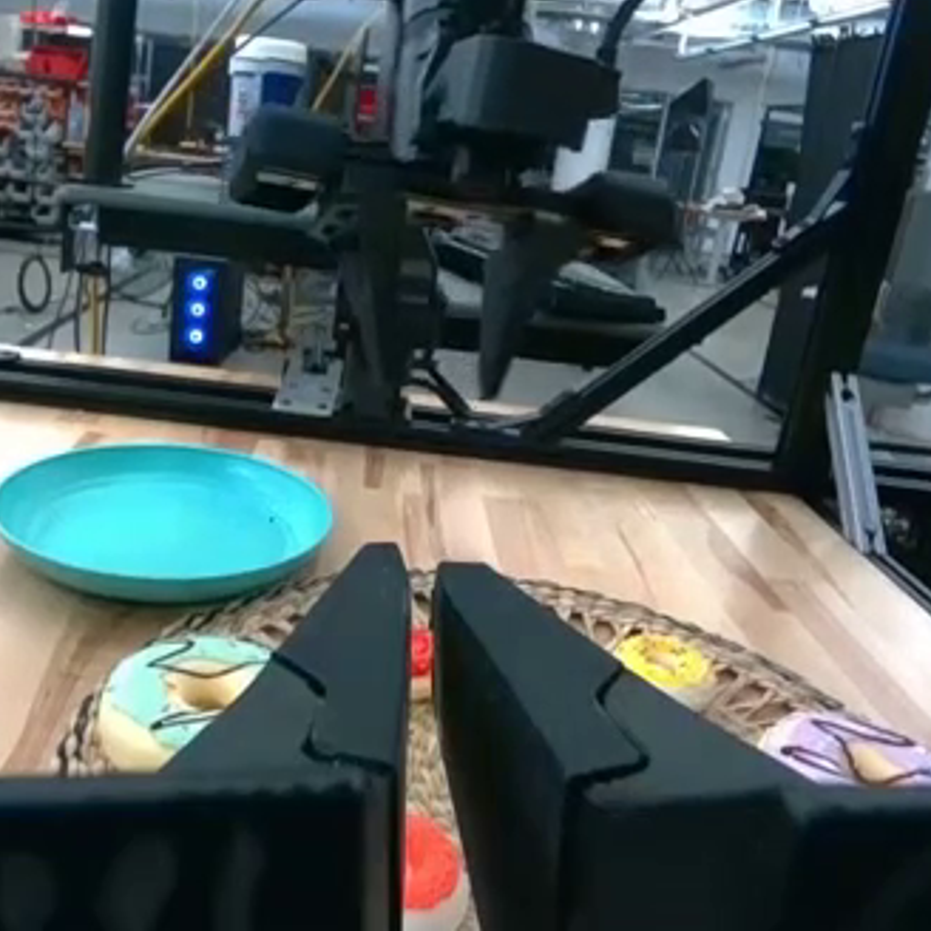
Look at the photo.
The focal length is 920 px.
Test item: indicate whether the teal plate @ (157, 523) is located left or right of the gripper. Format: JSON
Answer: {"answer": "left"}
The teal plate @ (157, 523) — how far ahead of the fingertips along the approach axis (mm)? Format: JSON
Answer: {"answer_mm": 330}
